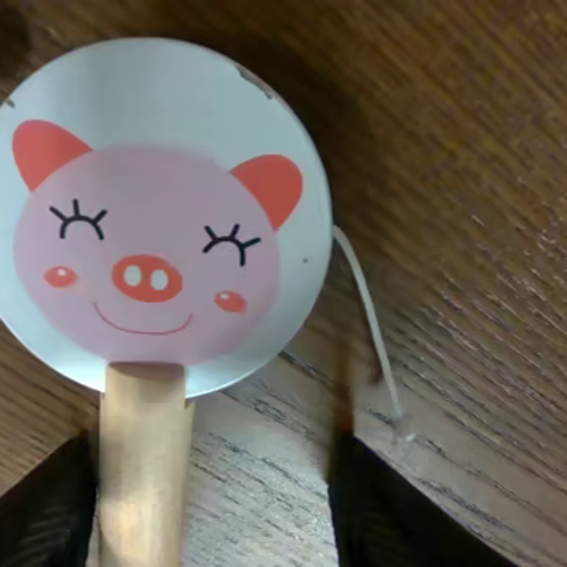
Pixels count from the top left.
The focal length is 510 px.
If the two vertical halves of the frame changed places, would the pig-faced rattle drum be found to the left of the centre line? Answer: no
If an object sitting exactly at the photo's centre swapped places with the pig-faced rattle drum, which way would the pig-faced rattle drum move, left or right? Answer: right
